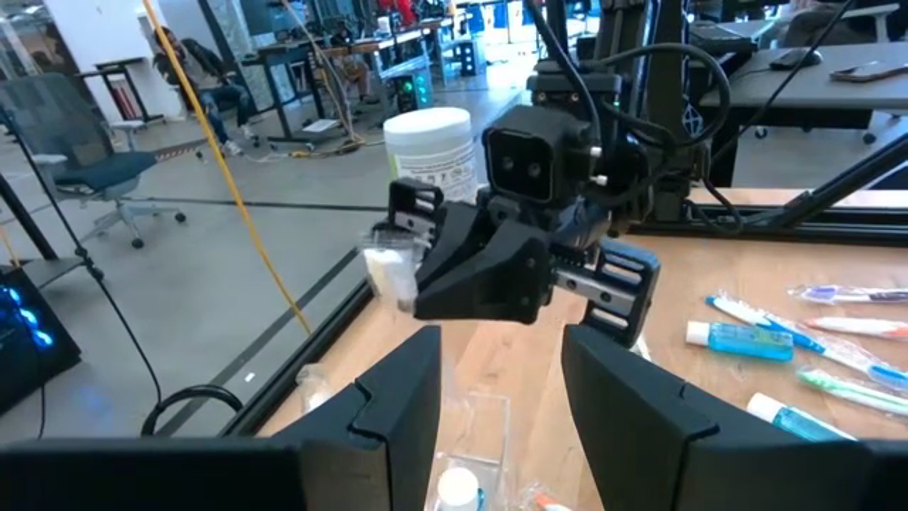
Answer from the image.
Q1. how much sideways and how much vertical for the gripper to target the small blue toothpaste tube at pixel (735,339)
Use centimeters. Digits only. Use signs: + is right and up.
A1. [+25.7, -16.8]

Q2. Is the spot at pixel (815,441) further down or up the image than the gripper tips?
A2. down

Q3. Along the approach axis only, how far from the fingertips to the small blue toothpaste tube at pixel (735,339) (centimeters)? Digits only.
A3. 29.3

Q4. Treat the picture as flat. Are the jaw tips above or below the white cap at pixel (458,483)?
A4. above

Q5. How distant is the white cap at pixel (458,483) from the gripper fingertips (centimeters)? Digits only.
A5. 19.1

